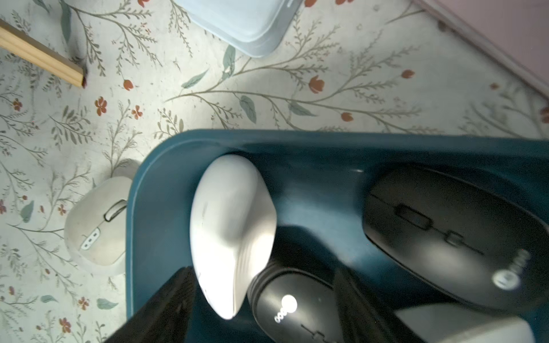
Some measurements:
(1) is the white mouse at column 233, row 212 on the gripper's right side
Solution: No
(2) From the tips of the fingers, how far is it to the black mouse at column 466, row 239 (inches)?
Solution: About 4.2 in
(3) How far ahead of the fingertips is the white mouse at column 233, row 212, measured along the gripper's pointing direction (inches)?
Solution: About 1.1 in
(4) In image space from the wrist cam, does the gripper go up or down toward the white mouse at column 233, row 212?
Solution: Up
